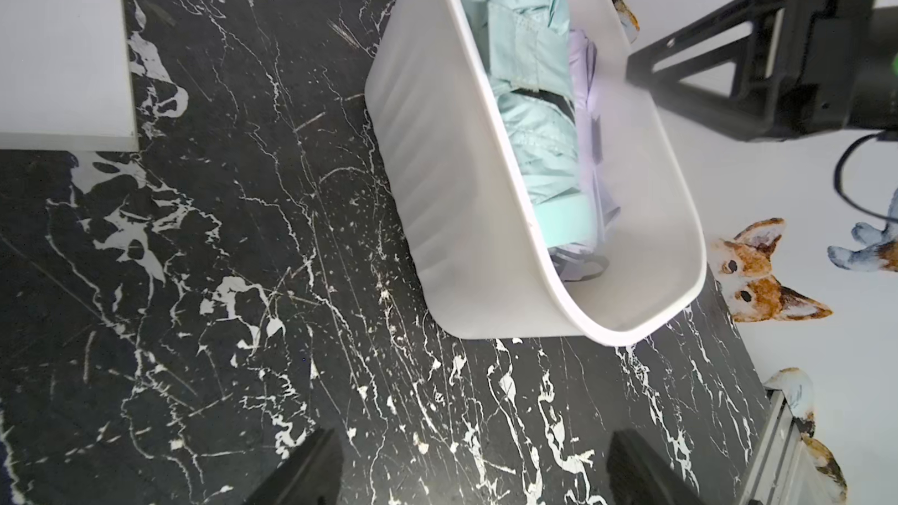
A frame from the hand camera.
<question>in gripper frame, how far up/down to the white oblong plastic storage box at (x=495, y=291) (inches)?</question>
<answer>down by 0.9 in</answer>
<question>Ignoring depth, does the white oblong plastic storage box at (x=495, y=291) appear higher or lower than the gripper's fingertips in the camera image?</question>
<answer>higher</answer>
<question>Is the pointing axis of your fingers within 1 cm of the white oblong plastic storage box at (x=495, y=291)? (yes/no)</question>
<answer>no</answer>
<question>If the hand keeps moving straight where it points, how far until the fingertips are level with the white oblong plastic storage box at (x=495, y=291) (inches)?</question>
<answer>about 3.9 in</answer>
